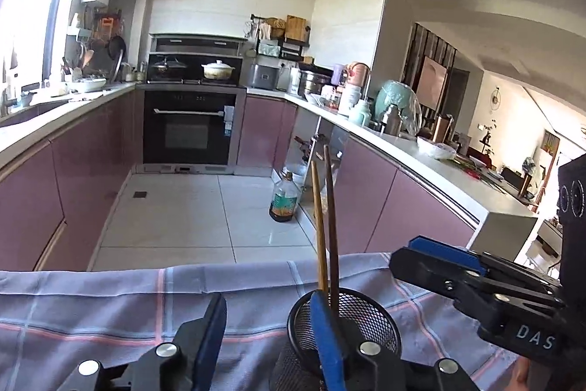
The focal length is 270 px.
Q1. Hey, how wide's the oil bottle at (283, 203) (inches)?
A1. Roughly 7.1 in.

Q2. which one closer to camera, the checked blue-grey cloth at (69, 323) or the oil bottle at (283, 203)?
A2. The checked blue-grey cloth.

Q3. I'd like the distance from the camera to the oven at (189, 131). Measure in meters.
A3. 2.082 m, roughly.

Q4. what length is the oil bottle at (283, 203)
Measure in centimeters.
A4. That's around 34.0 cm.

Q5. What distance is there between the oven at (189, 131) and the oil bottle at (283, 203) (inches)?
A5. About 40.7 in, straight-line.

